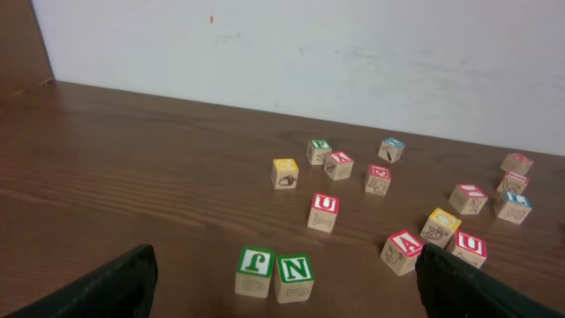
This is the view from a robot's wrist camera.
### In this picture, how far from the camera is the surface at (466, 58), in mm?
527mm.

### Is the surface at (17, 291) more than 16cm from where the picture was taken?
Yes.

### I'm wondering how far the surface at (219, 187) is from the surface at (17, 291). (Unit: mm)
211mm.

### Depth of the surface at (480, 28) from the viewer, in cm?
50.1cm.

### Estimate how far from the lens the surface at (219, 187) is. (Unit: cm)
38.1cm.

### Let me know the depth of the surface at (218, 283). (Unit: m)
0.265m.

